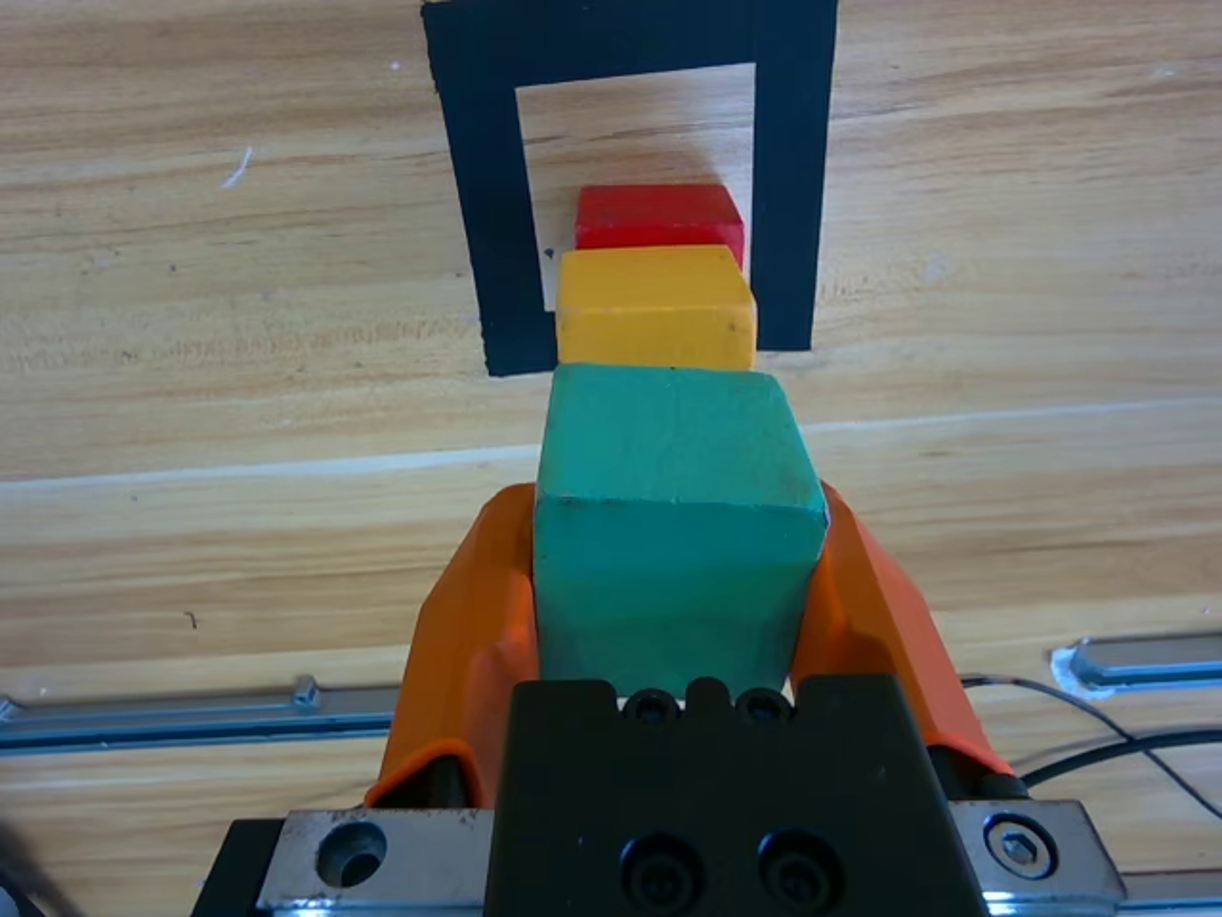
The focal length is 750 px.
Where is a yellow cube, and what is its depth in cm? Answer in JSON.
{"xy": [669, 304], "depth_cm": 14.6}
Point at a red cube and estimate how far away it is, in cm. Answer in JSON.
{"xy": [617, 214], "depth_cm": 18.3}
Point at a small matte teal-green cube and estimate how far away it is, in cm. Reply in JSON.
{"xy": [680, 511], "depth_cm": 10.5}
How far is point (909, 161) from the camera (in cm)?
20.4
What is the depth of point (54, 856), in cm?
39.2
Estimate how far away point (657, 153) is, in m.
0.203
